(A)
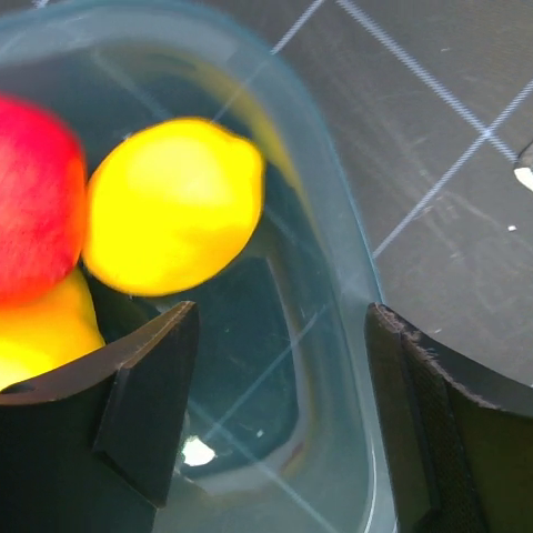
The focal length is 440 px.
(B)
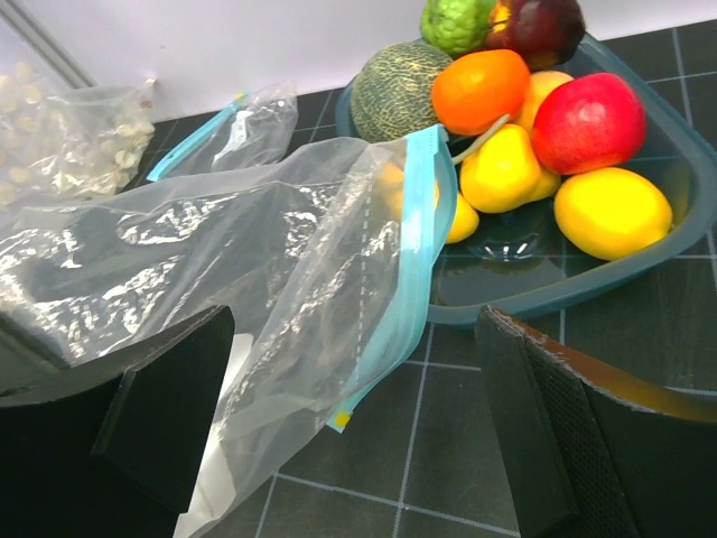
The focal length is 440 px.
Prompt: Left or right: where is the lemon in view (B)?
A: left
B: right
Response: B

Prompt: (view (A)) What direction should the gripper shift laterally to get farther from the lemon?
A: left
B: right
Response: B

